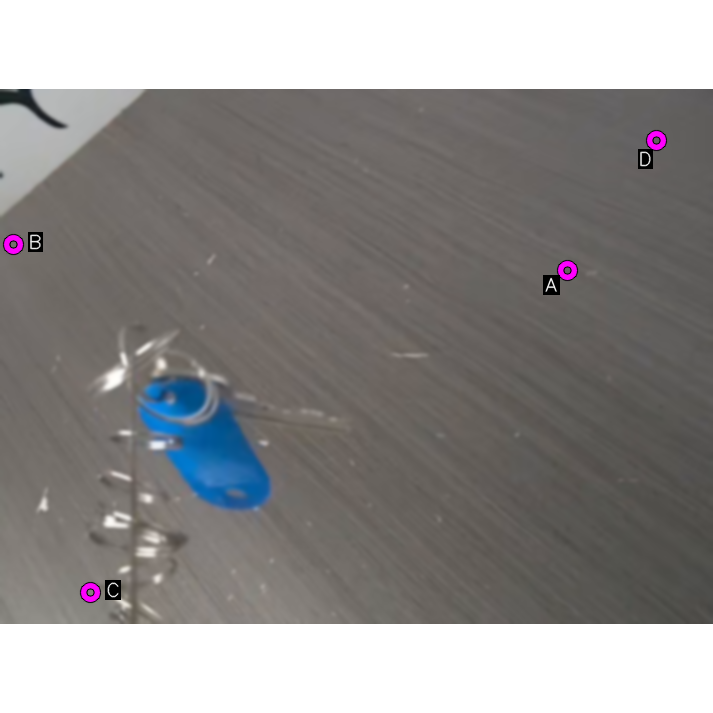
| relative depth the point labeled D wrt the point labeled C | 7.0 inches |
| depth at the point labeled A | 19.5 inches |
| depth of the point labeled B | 21.9 inches |
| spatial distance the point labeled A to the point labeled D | 4.8 inches |
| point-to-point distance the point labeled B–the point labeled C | 14.5 inches |
